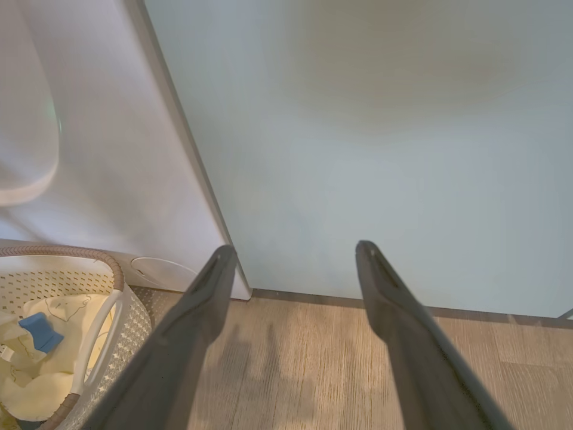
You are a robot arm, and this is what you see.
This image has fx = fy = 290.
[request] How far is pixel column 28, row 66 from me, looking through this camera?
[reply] The camera is 20.6 cm from pixel column 28, row 66.
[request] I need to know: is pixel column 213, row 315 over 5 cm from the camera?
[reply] Yes.
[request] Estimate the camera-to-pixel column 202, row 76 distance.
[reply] 17.6 cm, roughly.
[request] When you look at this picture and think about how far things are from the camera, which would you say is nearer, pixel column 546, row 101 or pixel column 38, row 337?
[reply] Pixel column 546, row 101 is closest.
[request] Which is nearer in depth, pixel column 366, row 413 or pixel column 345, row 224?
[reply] Looks like pixel column 345, row 224.
